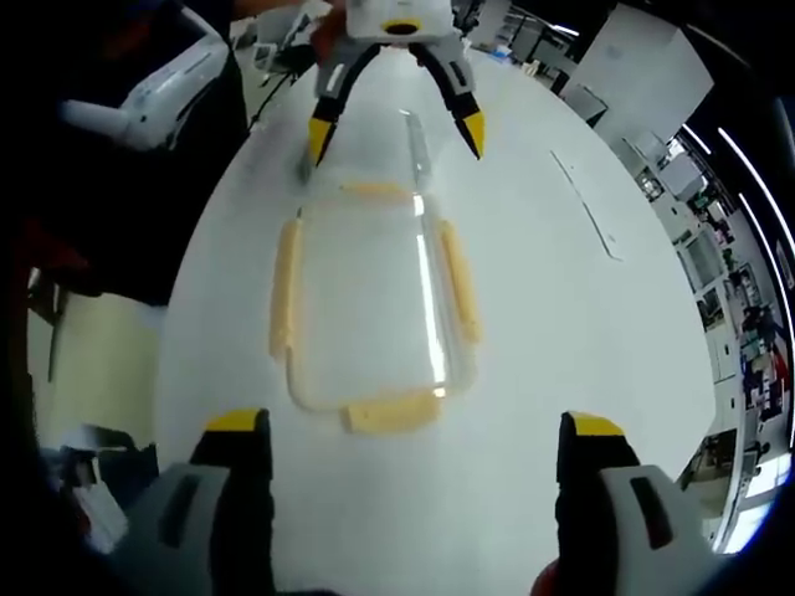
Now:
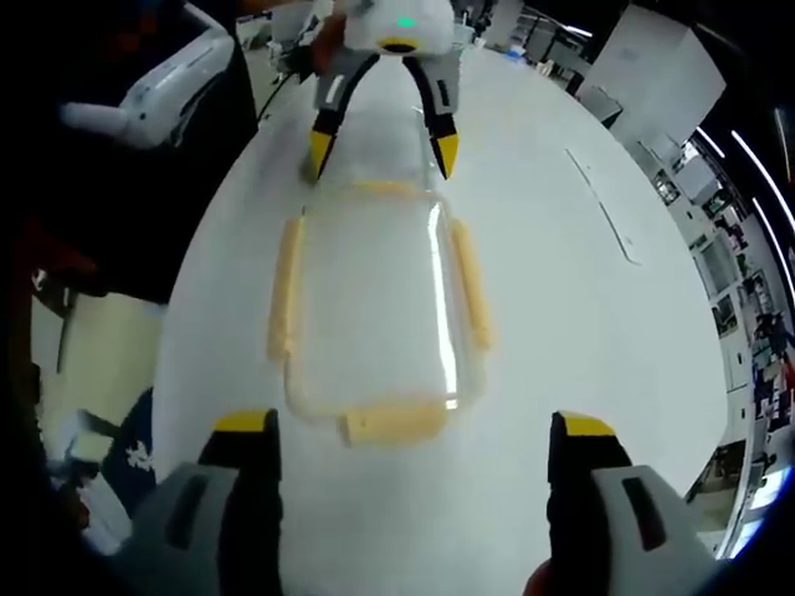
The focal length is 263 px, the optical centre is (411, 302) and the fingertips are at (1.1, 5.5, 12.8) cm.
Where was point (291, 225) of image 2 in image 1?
[289, 227]
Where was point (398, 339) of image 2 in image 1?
[391, 334]
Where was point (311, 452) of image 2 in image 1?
[311, 445]
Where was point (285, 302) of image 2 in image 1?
[285, 300]
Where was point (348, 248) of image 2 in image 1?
[344, 249]
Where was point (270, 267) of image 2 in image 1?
[268, 267]
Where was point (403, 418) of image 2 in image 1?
[399, 409]
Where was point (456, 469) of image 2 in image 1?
[450, 457]
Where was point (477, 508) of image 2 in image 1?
[472, 495]
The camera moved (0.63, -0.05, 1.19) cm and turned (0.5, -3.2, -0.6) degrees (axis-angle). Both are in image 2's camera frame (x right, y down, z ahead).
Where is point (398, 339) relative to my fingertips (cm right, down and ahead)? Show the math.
Same point in image 1: (391, 334)
Lens distortion: small
Corrected for the turn = (391, 334) rotated by (-0.5, 3.2, 0.6) degrees = (405, 336)
Parallax in x = 405 - 398 = 7 px, too small to triangulate
Depth ~ 18.5 cm
Right of the camera = (x - centre x) * depth / focal length = (398 - 411) * 18.5 / 263 = -0.9 cm
Down from the camera = (y - centre y) * depth / focal length = (339 - 302) * 18.5 / 263 = 2.6 cm
Offset = (right, down, depth) - fingertips = (-0.9, 2.6, 18.5) - (1.1, 5.5, 12.8) = (-2.0, -2.9, 5.7) cm
Between the fingers? no
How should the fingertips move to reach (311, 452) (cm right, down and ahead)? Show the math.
Same point in image 1: (311, 445)
Lens distortion: too large to triangulate
Depth ~ 14.2 cm
Right of the camera ~ -6.5 cm
Down from the camera ~ 9.8 cm
Offset = (right, down, depth) - fingertips = (-6.5, 9.8, 14.2) - (1.1, 5.5, 12.8) = (-7.6, 4.3, 1.4) cm
Between the fingers? no
